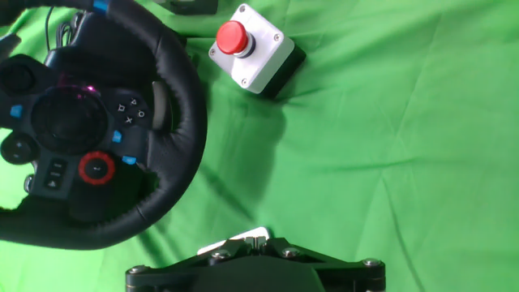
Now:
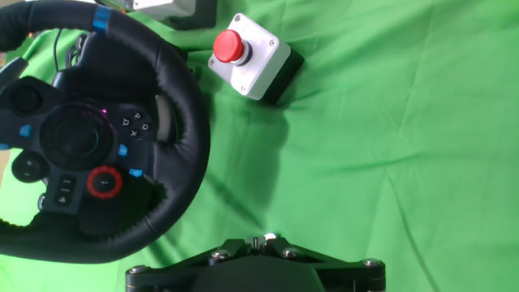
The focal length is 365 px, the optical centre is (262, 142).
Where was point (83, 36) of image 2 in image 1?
[80, 14]
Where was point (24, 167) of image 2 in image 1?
[14, 148]
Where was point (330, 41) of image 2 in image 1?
[334, 40]
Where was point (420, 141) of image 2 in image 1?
[417, 146]
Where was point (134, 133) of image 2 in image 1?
[129, 120]
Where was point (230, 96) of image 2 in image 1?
[228, 86]
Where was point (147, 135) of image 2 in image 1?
[143, 122]
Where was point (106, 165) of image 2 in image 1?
[99, 151]
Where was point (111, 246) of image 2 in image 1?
[100, 233]
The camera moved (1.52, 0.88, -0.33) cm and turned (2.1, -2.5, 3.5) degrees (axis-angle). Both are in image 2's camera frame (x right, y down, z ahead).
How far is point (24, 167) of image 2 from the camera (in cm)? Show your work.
In image 1: (14, 148)
Lens distortion: small
With the camera's turn undone = (14, 148) rotated by (-2.1, 2.5, -3.5) degrees = (37, 175)
Shift in x = 37 - 24 = 13 px
Pixels from centre = 37 - 262 = -225 px
Depth = (focal length × move right - pixels from centre × move ahead) / shift = (365 × 1.52 - (-225) × (-0.33)) / 13 = (554.8 - 74.25) / 13 = 480.55 / 13 = 37.0 cm
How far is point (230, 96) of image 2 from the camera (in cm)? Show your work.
In image 1: (228, 86)
Lens distortion: small
With the camera's turn undone = (228, 86) rotated by (-2.1, 2.5, -3.5) degrees = (241, 101)
Shift in x = 241 - 230 = 11 px
Pixels from centre = 241 - 262 = -21 px
Depth = (focal length × move right - pixels from centre × move ahead) / shift = (365 × 1.52 - (-21) × (-0.33)) / 11 = (554.8 - 6.93) / 11 = 547.87 / 11 = 49.8 cm
